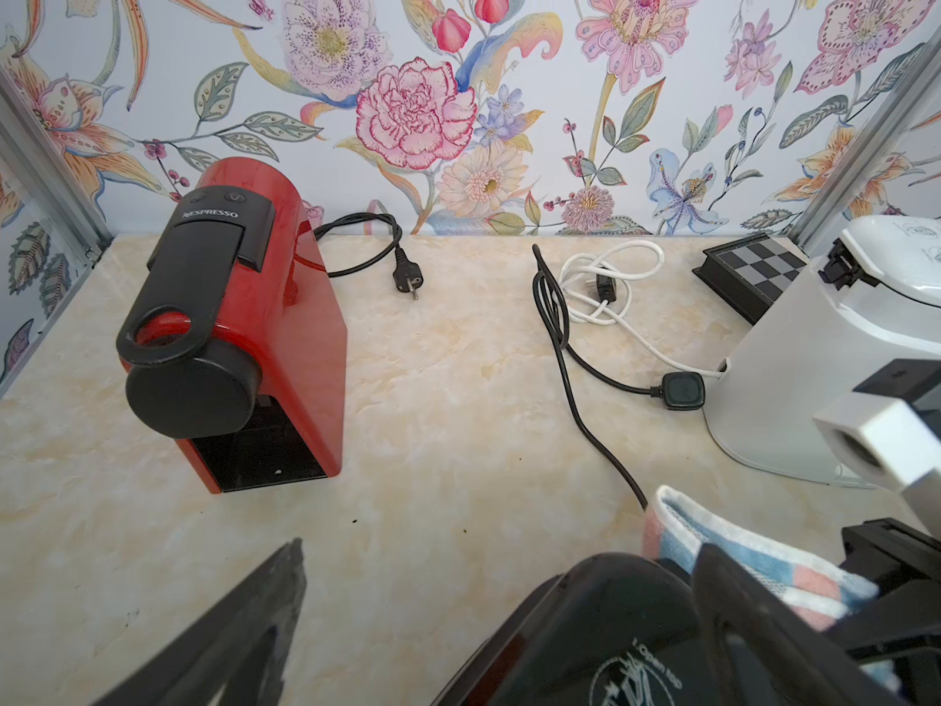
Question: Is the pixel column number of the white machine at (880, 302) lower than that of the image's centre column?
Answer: no

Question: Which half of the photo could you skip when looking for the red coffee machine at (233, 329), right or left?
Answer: right

